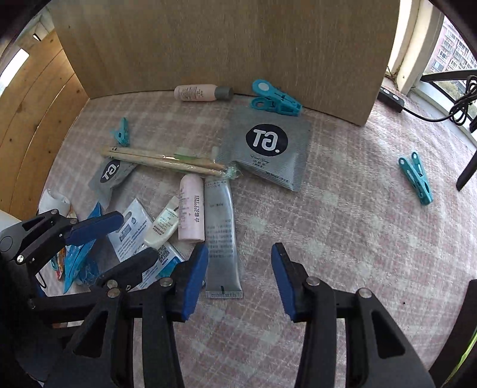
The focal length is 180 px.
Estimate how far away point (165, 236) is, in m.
0.14
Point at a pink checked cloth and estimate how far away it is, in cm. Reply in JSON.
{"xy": [342, 227], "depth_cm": 12.6}
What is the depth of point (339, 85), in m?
0.12
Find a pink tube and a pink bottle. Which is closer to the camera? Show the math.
Pink tube: at (191, 215), depth ≈ 13.2 cm
Pink bottle: at (199, 92), depth ≈ 17.5 cm
Comparison: 13.2 < 17.5
Closer: pink tube
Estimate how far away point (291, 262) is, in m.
0.09
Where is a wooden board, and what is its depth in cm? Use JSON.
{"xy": [226, 42], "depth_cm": 12.5}
